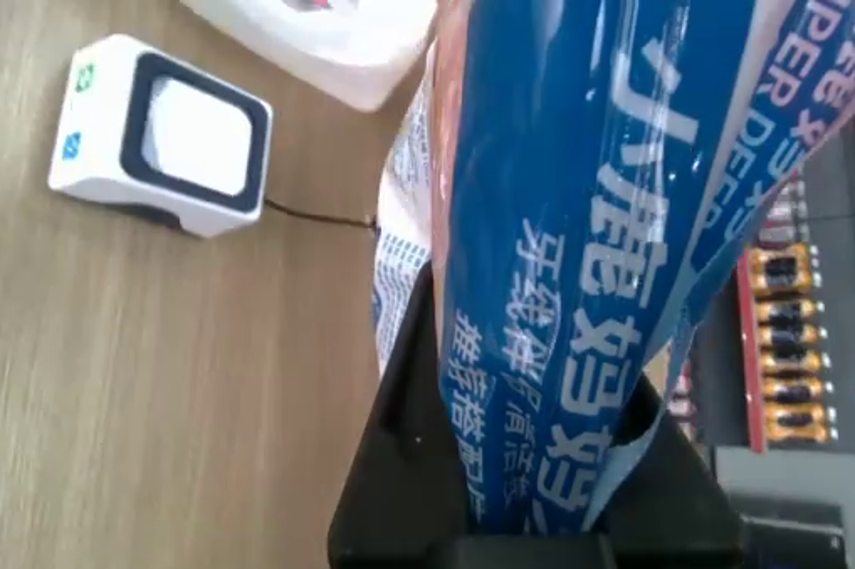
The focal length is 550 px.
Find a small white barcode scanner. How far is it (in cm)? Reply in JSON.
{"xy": [163, 131], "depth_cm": 32.9}
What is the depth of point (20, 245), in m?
0.314
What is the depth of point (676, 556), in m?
0.066
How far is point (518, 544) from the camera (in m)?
0.061
